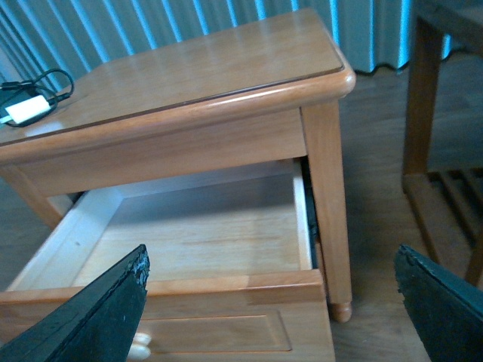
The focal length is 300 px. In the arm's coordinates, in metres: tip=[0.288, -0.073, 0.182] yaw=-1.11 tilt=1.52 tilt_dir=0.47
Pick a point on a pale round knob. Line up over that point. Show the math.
Pale round knob: at (139, 349)
Where the gripper would land: below the image
Error right in the image ~ -0.157 m
Error up in the image ~ 0.079 m
Image right, in the arm's axes = (cos(yaw), sin(yaw)) = (cos(-1.11), sin(-1.11)) = (0.445, -0.896)
Image up, in the arm's axes = (-sin(yaw), cos(yaw)) = (0.896, 0.445)
Move = error right * image right + error up * image up = -0.157 * (0.445, -0.896) + 0.079 * (0.896, 0.445) = (0.001, 0.176) m
Target = tip + move = (0.288, -0.073) + (0.001, 0.176) = (0.289, 0.103) m
Distance to move = sqrt(0.001**2 + 0.176**2) = 0.176 m
Lined up already (within 0.02 m)? 0.176 >= 0.02, so no
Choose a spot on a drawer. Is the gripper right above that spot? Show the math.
Drawer: at (227, 285)
Where the gripper would land: below the image
Error right in the image ~ -0.051 m
Error up in the image ~ 0.083 m
Image right, in the arm's axes = (cos(yaw), sin(yaw)) = (cos(-1.11), sin(-1.11)) = (0.445, -0.896)
Image up, in the arm's axes = (-sin(yaw), cos(yaw)) = (0.896, 0.445)
Move = error right * image right + error up * image up = -0.051 * (0.445, -0.896) + 0.083 * (0.896, 0.445) = (0.052, 0.083) m
Target = tip + move = (0.288, -0.073) + (0.052, 0.083) = (0.340, 0.010) m
Distance to move = sqrt(0.052**2 + 0.083**2) = 0.098 m
Lined up (within 0.02 m)? 0.098 >= 0.02, so no
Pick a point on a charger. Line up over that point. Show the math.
Charger: at (29, 109)
Where the gripper would land: below the image
Error right in the image ~ -0.298 m
Error up in the image ~ 0.317 m
Image right, in the arm's axes = (cos(yaw), sin(yaw)) = (cos(-1.11), sin(-1.11)) = (0.445, -0.896)
Image up, in the arm's axes = (-sin(yaw), cos(yaw)) = (0.896, 0.445)
Move = error right * image right + error up * image up = -0.298 * (0.445, -0.896) + 0.317 * (0.896, 0.445) = (0.151, 0.408) m
Target = tip + move = (0.288, -0.073) + (0.151, 0.408) = (0.439, 0.335) m
Distance to move = sqrt(0.151**2 + 0.408**2) = 0.435 m
Lined up already (within 0.02 m)? 0.435 >= 0.02, so no
